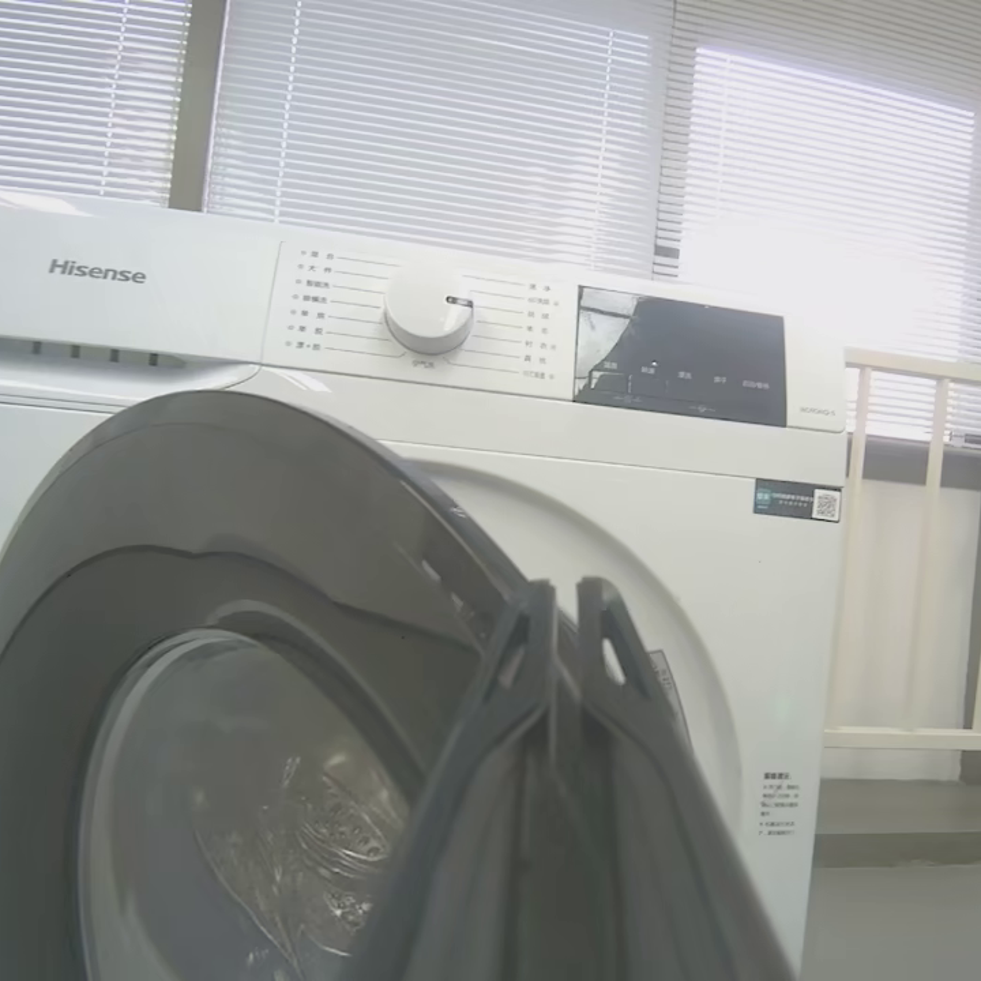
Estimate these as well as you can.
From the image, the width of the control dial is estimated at 5 cm.
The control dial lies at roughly 41 cm from the camera.
